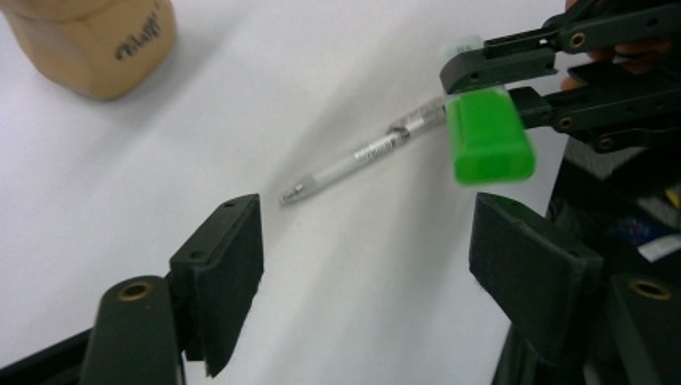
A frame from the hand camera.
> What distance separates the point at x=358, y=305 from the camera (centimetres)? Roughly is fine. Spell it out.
Twenty centimetres.
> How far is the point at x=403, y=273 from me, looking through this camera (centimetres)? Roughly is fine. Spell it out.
Twenty-one centimetres.
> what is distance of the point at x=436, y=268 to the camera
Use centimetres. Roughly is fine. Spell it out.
Twenty-two centimetres.
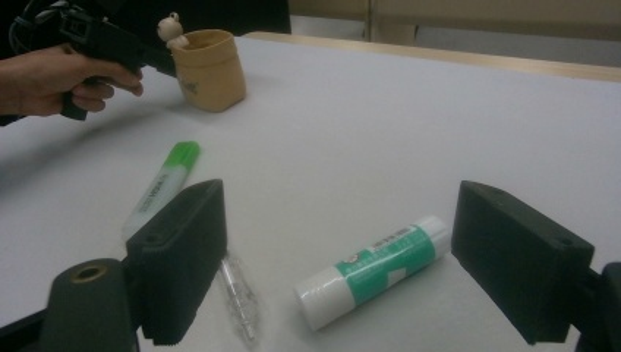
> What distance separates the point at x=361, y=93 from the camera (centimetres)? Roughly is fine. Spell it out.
Thirty-eight centimetres.
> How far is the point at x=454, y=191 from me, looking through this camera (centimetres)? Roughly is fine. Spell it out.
Twenty-four centimetres.
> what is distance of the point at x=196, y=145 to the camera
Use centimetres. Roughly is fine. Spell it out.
Thirty-two centimetres.
